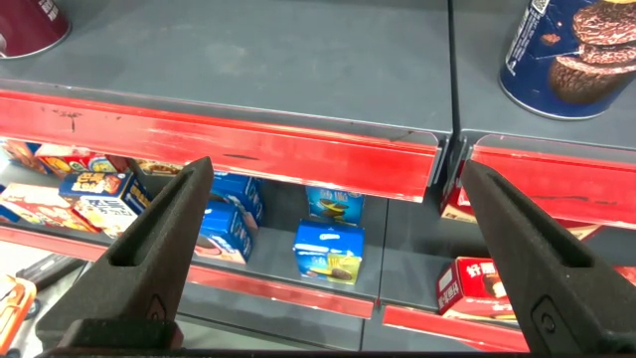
[request] Depth to the blue can located at <566, 50>, please. [millimeters]
[reply] 162
[request] Depth to the red shelf lip located at <297, 149>, please. [millimeters]
[reply] 212
[request] Depth to the spot at pixel <514, 146>, please. [millimeters]
[reply] 185
[request] Depth to the spot at pixel <160, 129>, please. [millimeters]
[reply] 227
[request] Depth to the spot at pixel <377, 296>, please. [millimeters]
[reply] 530
